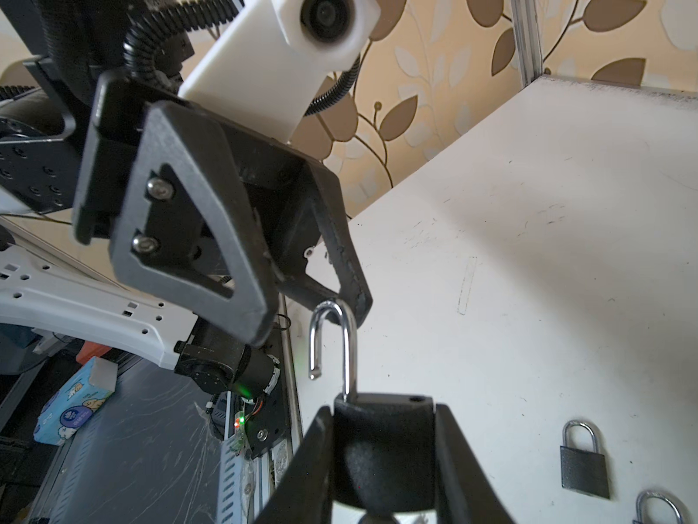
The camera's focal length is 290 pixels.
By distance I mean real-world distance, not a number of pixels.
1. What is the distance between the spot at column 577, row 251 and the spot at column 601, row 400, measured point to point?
6.6 in
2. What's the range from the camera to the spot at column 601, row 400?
The spot at column 601, row 400 sits about 9.6 in away.
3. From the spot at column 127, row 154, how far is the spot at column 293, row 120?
Around 2.6 in, point to point.
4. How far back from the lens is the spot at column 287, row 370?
Roughly 19.1 in.
